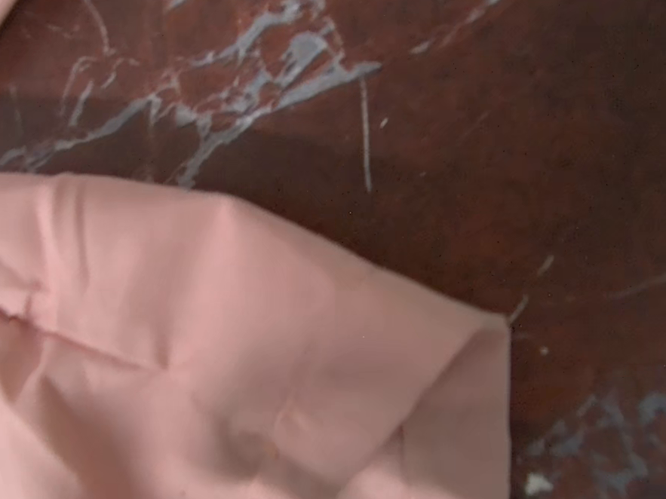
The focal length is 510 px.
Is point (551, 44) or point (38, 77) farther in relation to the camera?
point (38, 77)

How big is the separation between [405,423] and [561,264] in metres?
0.042

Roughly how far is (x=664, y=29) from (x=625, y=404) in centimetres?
6.1

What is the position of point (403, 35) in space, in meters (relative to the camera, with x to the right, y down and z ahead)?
(0.012, -0.039, 0.106)

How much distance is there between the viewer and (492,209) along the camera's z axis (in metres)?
0.107

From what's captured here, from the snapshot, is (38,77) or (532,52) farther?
(38,77)

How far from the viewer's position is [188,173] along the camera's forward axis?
0.390 ft

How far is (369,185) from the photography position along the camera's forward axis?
0.111 metres

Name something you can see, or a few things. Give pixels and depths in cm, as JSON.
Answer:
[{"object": "leg hem", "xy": [454, 435], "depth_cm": 11.1}]

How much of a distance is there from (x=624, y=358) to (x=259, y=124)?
0.082m

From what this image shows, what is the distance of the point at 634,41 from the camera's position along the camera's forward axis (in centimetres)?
10.0

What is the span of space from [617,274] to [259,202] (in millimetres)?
69

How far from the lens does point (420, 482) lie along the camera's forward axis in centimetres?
11.3

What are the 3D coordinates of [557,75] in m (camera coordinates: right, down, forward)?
(0.038, -0.029, 0.102)

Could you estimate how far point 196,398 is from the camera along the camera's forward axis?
0.112 m

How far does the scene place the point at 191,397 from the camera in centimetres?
11.2

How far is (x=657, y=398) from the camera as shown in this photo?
105 mm
